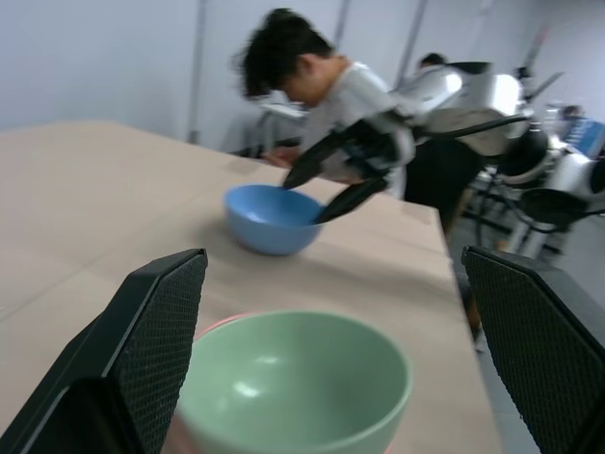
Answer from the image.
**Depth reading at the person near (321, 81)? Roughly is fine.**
895 mm from the camera.

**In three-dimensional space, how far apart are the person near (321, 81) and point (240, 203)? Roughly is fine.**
Just about 530 mm.

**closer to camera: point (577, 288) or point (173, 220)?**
Should be point (577, 288).

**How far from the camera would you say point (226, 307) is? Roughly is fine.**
About 350 mm.

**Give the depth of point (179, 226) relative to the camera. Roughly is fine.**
That's 479 mm.

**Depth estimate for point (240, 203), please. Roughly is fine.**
About 487 mm.

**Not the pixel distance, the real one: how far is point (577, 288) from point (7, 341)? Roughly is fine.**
Best guess: 343 mm.

